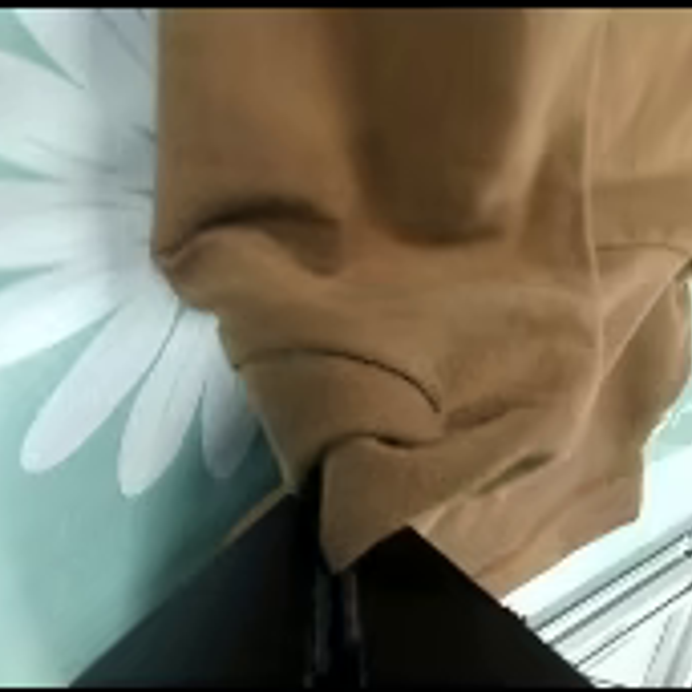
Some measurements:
(1) pixel 107,637 or pixel 26,155 nearer to camera
Solution: Pixel 26,155
(2) pixel 42,613 or pixel 240,163 nearer to camera
Solution: Pixel 240,163
(3) pixel 42,252 or pixel 617,204 nearer to camera
Solution: Pixel 42,252
(4) I want to know how far pixel 192,240 is from the camera.
Solution: Approximately 160 mm
(5) How long would a straight line from pixel 617,204 to pixel 42,613 be?
Solution: Approximately 154 mm
